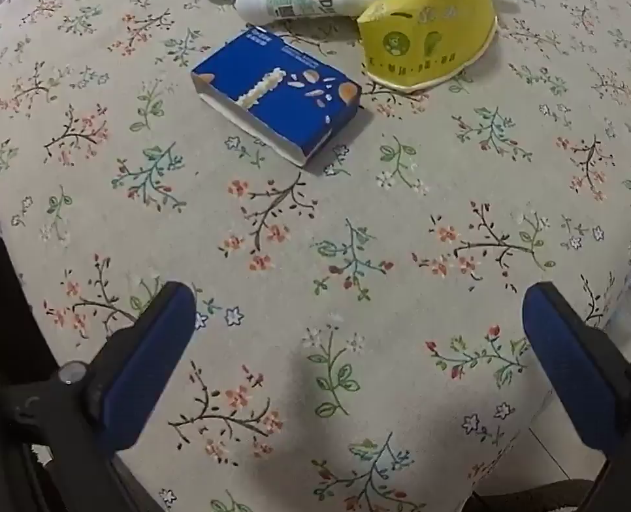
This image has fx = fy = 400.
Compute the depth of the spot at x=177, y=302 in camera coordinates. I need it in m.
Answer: 0.107
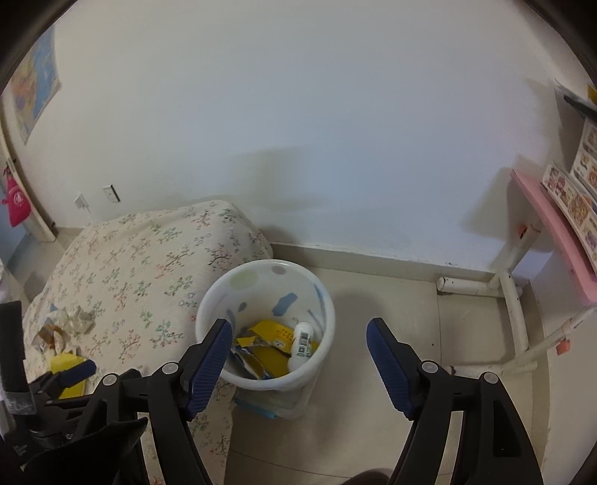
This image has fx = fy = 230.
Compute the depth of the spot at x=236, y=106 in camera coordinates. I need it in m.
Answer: 0.397
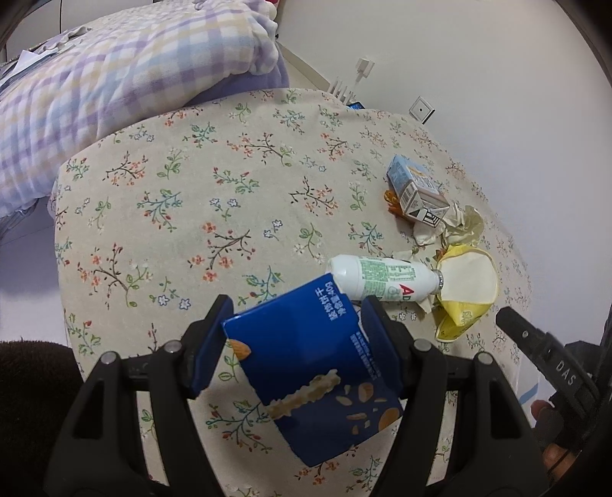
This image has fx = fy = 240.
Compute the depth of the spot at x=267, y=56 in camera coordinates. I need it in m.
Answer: 0.240
